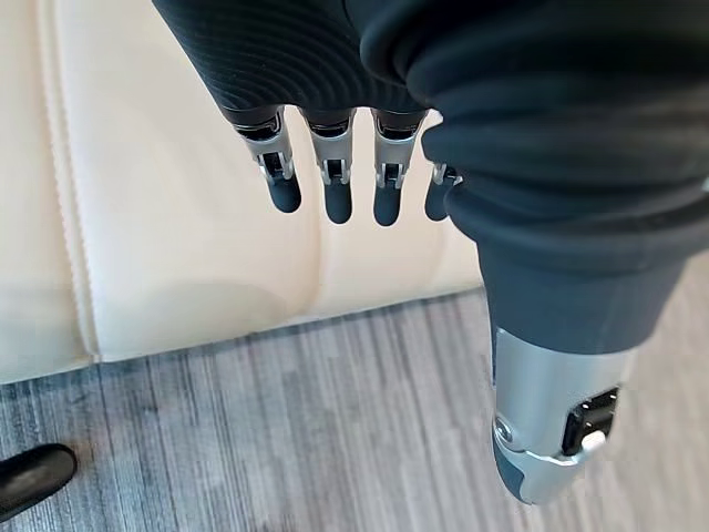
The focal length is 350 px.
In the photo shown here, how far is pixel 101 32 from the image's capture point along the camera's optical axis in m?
0.202

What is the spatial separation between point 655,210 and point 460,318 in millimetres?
986

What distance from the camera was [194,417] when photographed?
55.7 cm

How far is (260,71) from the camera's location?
0.254ft

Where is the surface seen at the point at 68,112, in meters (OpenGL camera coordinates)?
(-0.159, 0.095, -0.188)

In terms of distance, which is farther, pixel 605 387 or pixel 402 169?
pixel 402 169

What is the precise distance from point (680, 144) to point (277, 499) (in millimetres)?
718

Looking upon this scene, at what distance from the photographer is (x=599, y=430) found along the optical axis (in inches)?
2.54

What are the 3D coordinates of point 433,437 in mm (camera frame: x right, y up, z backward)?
(179, -371, -857)

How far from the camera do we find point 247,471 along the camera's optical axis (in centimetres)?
59.2

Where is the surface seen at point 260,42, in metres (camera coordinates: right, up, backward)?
(-0.020, 0.048, -0.069)

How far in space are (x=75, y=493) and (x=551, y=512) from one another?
4.189 feet

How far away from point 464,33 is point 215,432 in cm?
64.4

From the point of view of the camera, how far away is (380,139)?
14.0cm

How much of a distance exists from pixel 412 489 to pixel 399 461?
0.247 feet

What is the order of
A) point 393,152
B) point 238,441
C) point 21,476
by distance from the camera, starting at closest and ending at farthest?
point 393,152
point 21,476
point 238,441

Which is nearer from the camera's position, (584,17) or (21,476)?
(584,17)

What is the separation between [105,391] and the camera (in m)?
0.497

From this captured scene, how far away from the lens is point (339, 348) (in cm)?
73.8

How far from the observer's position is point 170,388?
0.543m

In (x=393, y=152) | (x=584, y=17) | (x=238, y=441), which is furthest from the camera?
(x=238, y=441)

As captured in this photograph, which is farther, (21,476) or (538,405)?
(21,476)
